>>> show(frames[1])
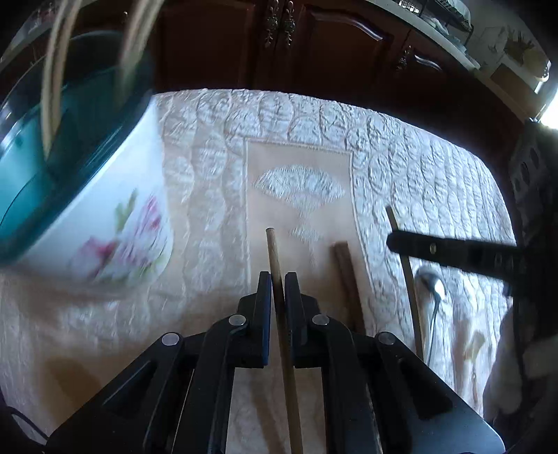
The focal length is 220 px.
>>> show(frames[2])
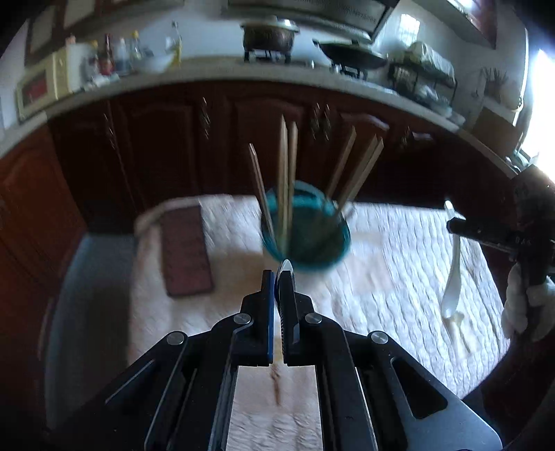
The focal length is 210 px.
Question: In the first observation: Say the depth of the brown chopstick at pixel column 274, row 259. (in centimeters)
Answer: 13.8

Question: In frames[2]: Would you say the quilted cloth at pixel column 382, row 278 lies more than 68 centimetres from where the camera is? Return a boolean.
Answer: False

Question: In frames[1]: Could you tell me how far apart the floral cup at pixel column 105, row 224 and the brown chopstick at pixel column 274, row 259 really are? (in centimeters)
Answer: 10.2

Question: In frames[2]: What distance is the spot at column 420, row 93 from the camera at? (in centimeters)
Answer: 88.4

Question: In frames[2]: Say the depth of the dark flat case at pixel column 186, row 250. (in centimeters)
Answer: 32.8

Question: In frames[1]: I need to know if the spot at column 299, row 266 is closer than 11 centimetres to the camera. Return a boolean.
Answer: False

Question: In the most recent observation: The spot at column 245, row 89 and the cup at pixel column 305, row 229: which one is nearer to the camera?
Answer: cup at pixel column 305, row 229

